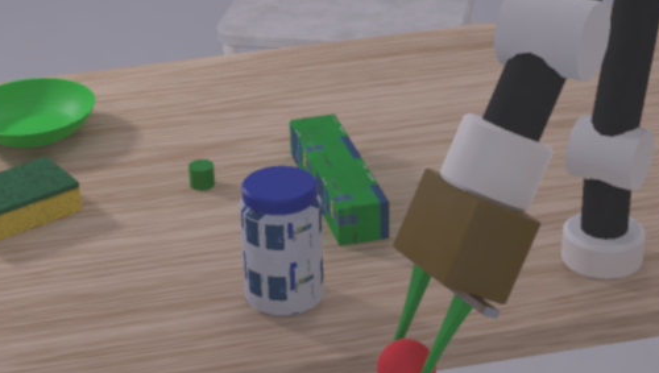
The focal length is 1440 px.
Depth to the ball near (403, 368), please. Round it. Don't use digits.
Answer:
Three feet
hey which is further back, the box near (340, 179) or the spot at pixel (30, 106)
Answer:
The spot at pixel (30, 106)
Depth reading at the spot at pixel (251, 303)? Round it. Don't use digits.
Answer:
Four feet
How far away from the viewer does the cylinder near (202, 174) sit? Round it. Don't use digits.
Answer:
Five feet
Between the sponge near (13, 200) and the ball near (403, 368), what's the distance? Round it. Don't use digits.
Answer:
Two feet
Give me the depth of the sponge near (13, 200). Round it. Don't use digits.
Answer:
Four feet
